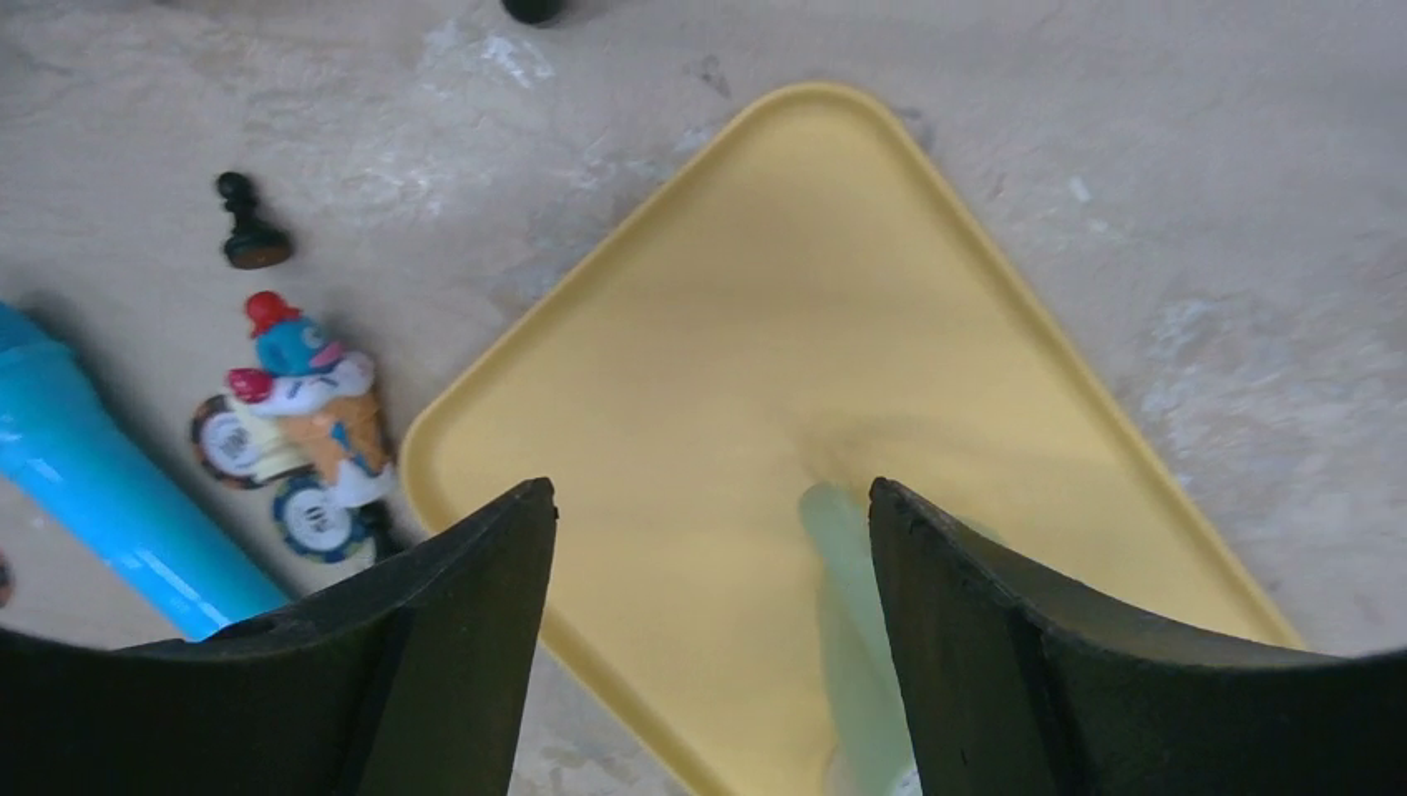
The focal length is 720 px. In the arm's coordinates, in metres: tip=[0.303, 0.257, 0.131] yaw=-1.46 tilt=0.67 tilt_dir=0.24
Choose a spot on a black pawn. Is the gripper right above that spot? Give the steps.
Black pawn: at (256, 247)
Spot straight below the gripper: (743, 430)
Error right in the picture ~ -0.169 m
Error up in the picture ~ 0.066 m
Picture right, in the arm's axes = (cos(yaw), sin(yaw)) = (cos(-1.46), sin(-1.46)) = (0.111, -0.994)
Picture up, in the arm's axes = (-sin(yaw), cos(yaw)) = (0.994, 0.111)
Move = error right * picture right + error up * picture up = -0.169 * (0.111, -0.994) + 0.066 * (0.994, 0.111) = (0.047, 0.175) m
New position = tip + move = (0.303, 0.257) + (0.047, 0.175) = (0.350, 0.432) m
Length of the move = sqrt(0.047**2 + 0.175**2) = 0.181 m
Lined up (within 0.02 m)? 0.181 >= 0.02, so no
